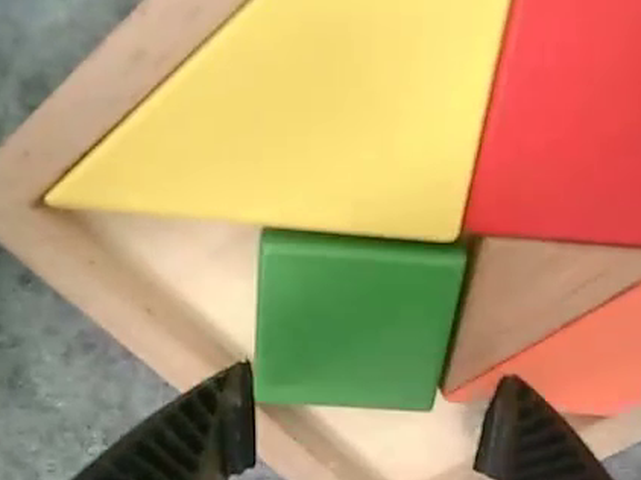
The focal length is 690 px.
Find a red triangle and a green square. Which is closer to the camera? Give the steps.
Red triangle: at (635, 82), depth ≈ 10.0 cm
Green square: at (356, 318), depth ≈ 12.1 cm
Comparison: 10.0 < 12.1
Closer to the camera: red triangle
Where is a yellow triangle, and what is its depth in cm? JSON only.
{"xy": [318, 82], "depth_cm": 10.3}
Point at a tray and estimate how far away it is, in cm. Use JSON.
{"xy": [119, 300], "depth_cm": 12.3}
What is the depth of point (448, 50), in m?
0.10
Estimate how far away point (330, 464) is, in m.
0.14
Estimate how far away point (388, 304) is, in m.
0.12
